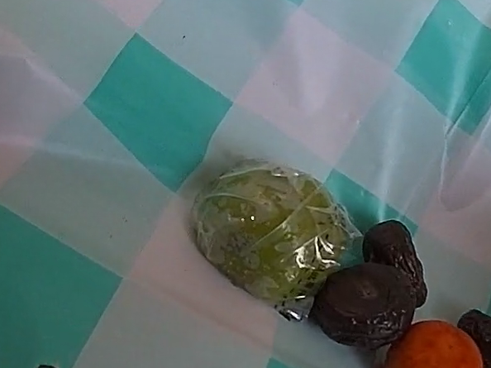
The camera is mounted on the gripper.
<question>From which side should air be blown at the orange fruit at 434,364 to move it toward the photo's middle, left or right?</question>
<answer>right</answer>
<question>Suppose another picture is butted against this photo's left edge. Is the orange fruit at 434,364 nearer that shared border than the opposite edge?</question>
<answer>no</answer>
